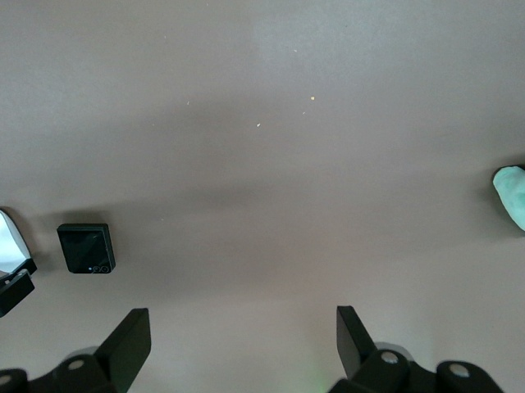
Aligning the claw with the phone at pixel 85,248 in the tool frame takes 26.2 cm left and 5.6 cm down.
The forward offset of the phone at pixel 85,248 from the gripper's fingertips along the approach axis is 32.2 cm.
